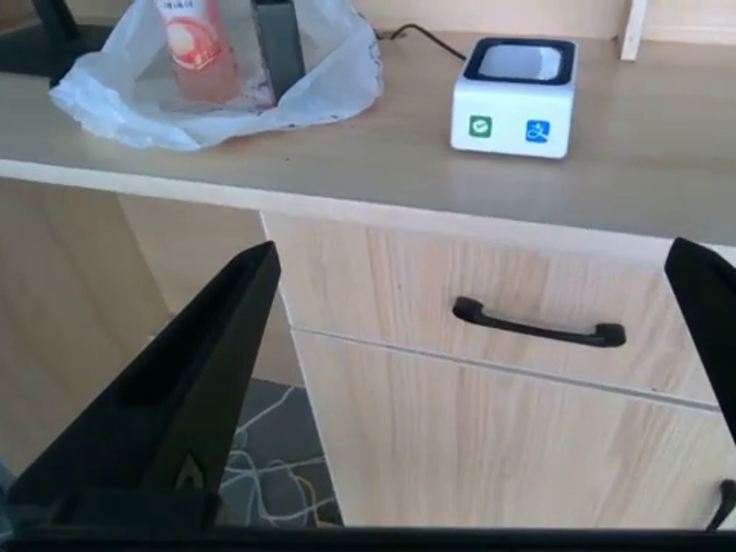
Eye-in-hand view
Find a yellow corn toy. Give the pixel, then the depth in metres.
The camera can't see the yellow corn toy from here.

